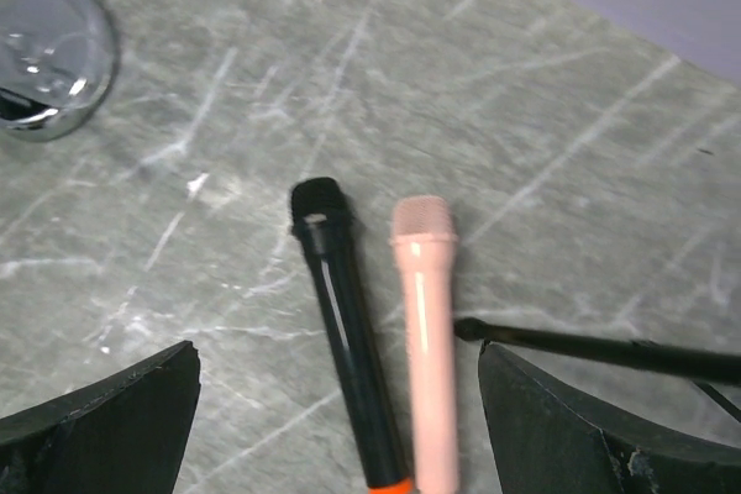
Input: Find the left/right offset of the peach-coloured microphone seen at (424, 241) relative to the tips of the gripper. In centimeters, please.
Output: 5.2 centimeters right
Input: What's the approach-axis offset to the black microphone seen at (322, 216) from the fingertips, in centimeters?
Output: 18.5 centimeters
Input: left/right distance from the fingertips to the black microphone seen at (322, 216)
In centimeters, please.
Output: 1.9 centimeters left
Input: In the approach direction, what's the distance between the fingertips and the peach-coloured microphone seen at (424, 241), in centimeters?
Output: 16.5 centimeters
